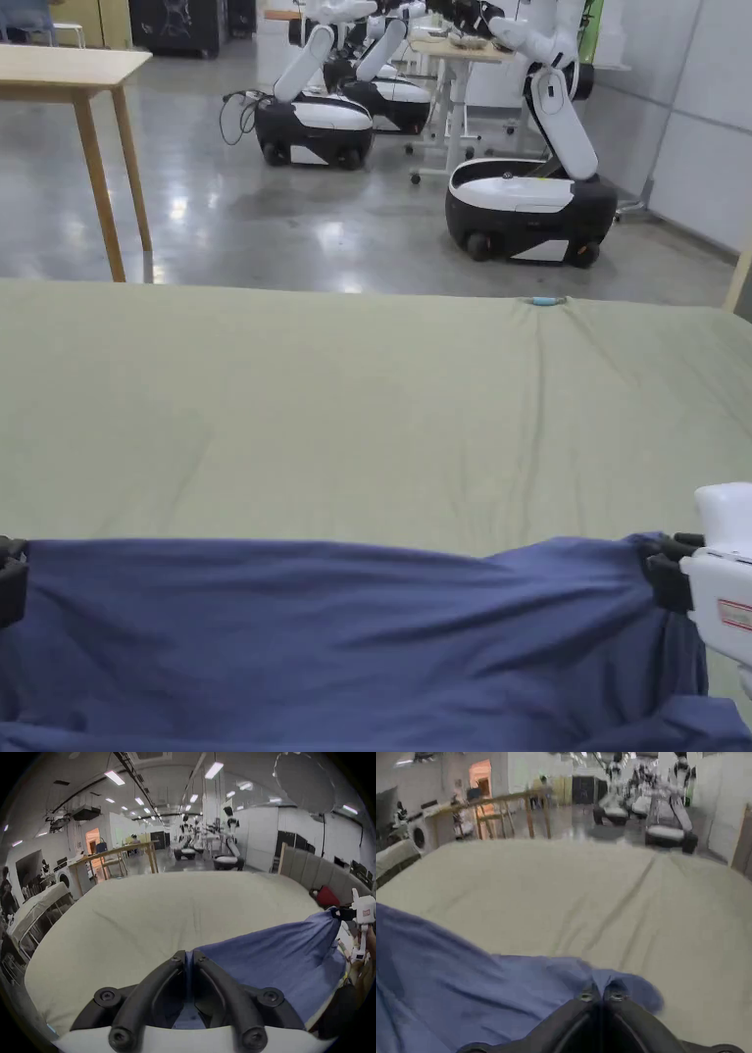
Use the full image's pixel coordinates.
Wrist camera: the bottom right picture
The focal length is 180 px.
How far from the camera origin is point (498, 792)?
593.2 centimetres

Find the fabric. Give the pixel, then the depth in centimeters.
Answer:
(457, 988), 22.4 centimeters

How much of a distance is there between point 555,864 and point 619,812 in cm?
313.7

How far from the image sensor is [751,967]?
0.692 ft

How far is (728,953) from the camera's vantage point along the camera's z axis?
0.843 ft

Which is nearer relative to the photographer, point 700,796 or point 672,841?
point 672,841

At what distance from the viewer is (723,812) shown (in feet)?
5.532

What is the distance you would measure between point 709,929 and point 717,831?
110.68 inches

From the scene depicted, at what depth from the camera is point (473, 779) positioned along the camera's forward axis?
579.1 cm

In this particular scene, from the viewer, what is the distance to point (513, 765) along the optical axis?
5517mm

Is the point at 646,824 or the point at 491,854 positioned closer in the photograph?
the point at 491,854

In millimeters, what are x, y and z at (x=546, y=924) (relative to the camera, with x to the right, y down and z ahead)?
(-39, 48, 395)

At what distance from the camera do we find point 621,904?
43.4 cm

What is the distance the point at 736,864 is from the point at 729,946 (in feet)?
2.218

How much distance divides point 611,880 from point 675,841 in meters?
1.853

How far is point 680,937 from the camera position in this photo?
32.0cm

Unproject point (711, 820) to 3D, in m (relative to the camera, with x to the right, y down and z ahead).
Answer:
(2.306, -1.407, 2.005)

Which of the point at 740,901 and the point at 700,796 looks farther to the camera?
the point at 700,796
